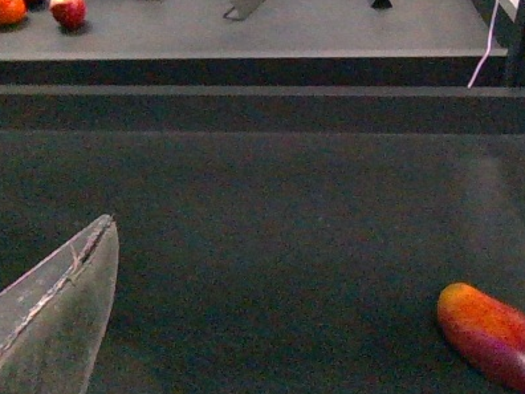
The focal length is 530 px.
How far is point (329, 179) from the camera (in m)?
0.73
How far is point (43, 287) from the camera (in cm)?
7.7
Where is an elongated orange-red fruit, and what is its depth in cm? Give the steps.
Location: (499, 337)
Opposite edges: (476, 366), (520, 312)
Size in the image = √((520 - 476)² + (366 - 312)²) = 70 px
Actual size ≈ 6.5 cm
Depth = focal length × actual size / size in the image = 530 × 6.5 / 70 = 49.2 cm
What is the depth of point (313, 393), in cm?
48.3
